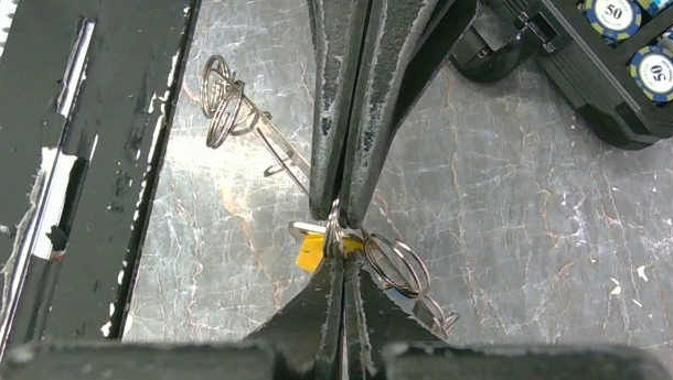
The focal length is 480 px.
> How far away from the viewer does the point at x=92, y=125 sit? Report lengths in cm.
32.8 centimetres
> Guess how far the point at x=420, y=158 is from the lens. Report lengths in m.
0.342 metres
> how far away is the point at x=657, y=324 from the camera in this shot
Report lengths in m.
0.329 metres
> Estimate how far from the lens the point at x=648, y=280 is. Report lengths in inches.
13.2 inches
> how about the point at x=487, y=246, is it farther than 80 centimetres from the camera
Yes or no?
No
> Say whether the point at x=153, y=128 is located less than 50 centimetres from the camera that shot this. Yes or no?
Yes
